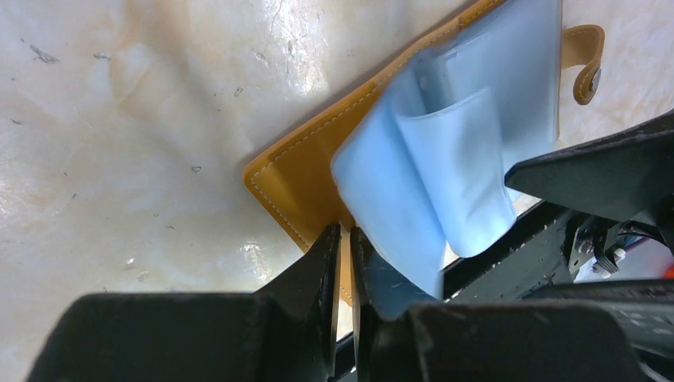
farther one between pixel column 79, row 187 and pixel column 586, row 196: pixel column 586, row 196
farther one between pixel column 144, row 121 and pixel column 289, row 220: pixel column 289, row 220
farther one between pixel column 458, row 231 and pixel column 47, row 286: pixel column 458, row 231
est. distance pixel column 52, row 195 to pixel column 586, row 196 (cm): 19.2
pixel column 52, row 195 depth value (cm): 9.5
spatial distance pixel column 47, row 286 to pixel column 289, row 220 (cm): 7.9
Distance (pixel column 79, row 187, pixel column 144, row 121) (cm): 2.7
